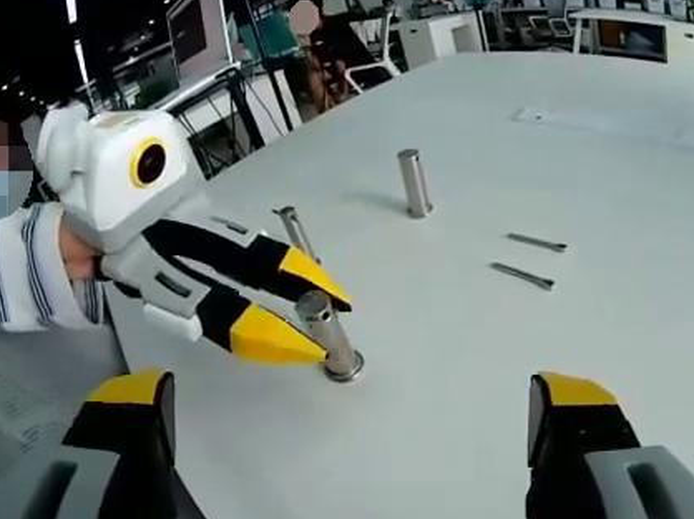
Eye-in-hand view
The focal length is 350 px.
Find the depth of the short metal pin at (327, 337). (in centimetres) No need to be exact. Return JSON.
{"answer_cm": 19}
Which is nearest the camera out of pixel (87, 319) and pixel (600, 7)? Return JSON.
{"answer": "pixel (87, 319)"}
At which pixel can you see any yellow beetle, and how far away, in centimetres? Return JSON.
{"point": null, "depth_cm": null}
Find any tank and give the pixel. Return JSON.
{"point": null}
